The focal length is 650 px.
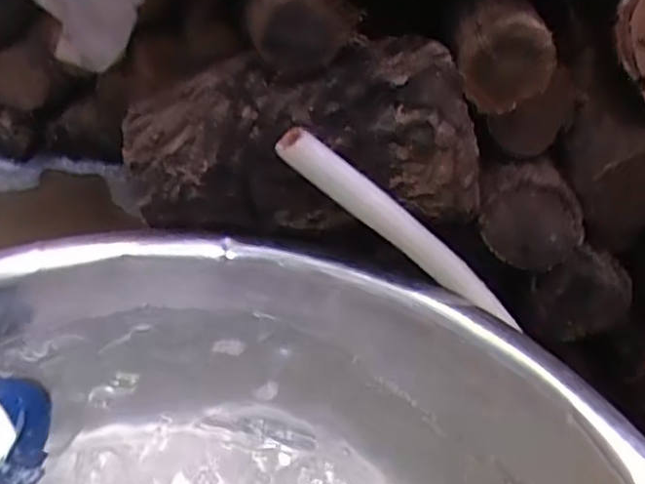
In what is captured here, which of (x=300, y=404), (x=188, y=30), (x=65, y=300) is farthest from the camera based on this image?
(x=188, y=30)

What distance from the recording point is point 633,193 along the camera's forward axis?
0.517 m

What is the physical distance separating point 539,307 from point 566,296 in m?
0.025

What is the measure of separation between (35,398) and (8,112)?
1.716 feet

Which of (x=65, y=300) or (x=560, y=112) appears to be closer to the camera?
(x=560, y=112)

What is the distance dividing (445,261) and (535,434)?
0.142 metres

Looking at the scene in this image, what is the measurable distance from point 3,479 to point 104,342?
14.2 centimetres

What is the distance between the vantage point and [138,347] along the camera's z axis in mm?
541

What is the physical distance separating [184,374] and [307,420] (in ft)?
0.354

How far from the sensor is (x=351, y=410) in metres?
0.514

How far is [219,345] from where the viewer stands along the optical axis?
534mm

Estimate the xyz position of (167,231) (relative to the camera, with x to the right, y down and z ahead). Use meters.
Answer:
(-0.133, -0.009, 0.557)

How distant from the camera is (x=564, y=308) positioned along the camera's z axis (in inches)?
22.49

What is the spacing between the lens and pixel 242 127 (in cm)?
49.4

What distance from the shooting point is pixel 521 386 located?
0.475 m

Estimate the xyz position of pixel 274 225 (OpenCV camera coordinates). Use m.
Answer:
(-0.041, -0.014, 0.546)

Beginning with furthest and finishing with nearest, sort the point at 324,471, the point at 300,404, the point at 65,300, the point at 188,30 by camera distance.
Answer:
the point at 188,30 > the point at 65,300 > the point at 300,404 > the point at 324,471

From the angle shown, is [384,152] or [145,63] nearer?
[384,152]

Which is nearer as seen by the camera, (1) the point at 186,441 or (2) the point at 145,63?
(1) the point at 186,441

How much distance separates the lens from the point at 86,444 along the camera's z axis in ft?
1.531

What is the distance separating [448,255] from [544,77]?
0.148 m

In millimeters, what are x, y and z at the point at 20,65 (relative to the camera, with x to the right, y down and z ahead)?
(-384, -224, 829)

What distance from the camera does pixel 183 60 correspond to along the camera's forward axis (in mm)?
731
